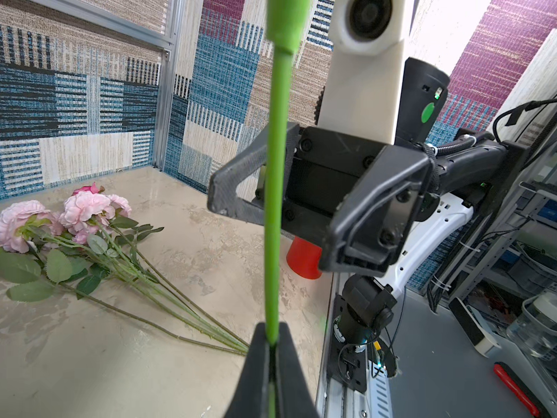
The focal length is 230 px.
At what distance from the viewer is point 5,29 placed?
0.418m

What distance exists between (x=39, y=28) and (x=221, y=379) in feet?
2.348

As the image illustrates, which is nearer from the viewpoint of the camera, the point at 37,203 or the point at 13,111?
the point at 37,203

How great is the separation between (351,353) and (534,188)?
536 millimetres

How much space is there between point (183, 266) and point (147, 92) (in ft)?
1.884

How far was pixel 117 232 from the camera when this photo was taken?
488 mm

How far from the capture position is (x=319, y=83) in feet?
2.083

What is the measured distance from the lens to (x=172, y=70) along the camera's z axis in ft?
2.522

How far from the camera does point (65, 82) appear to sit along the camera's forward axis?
21.18 inches

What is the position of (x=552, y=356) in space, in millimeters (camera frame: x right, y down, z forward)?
(754, 378, 666)

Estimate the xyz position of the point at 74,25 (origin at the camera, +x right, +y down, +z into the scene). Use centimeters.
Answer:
(-45.8, -38.7, 50.6)

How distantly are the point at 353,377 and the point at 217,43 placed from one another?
85.5 cm

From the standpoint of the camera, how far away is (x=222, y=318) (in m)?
0.442

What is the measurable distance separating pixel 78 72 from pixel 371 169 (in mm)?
748

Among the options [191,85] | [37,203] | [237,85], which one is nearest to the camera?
[37,203]

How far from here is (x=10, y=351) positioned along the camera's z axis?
0.296 meters

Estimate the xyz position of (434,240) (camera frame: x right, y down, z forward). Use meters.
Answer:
(0.268, 0.051, 0.407)

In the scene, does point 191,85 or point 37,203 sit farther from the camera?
point 191,85

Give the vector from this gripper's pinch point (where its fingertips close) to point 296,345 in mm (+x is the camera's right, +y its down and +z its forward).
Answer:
(34, 192, 351)

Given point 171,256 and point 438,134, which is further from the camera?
point 438,134

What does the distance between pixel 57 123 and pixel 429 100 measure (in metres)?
0.765

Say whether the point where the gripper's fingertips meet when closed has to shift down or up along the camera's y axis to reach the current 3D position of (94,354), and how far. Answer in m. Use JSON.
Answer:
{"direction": "down", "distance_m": 0.141}

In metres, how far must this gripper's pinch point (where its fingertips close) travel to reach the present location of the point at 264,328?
0.013

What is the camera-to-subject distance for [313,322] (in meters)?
0.507

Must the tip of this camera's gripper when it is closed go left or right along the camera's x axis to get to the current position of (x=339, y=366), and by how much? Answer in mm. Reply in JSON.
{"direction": "right", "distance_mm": 112}

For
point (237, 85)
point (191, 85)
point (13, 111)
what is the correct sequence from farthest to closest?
point (191, 85) > point (237, 85) > point (13, 111)

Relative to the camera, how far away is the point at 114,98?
2.164ft
